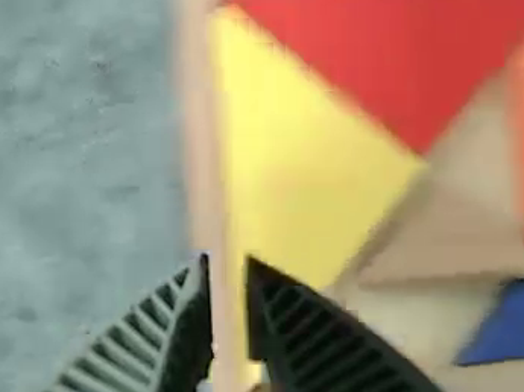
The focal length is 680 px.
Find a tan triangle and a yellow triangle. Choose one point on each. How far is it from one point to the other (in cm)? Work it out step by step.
Tan triangle: at (448, 237), depth ~ 18.0 cm
Yellow triangle: at (313, 173), depth ~ 17.4 cm
Gap across the image ~ 3.9 cm
Depth gap = 18.0 - 17.4 = 0.6 cm
Straight-line distance = sqrt(gap across the image**2 + depth gap**2) = sqrt(3.9**2 + 0.6**2) = 3.9 cm
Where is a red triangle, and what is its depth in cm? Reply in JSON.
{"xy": [412, 43], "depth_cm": 17.7}
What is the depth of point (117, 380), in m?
0.09
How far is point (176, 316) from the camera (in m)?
0.11
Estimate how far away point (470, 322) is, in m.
0.18
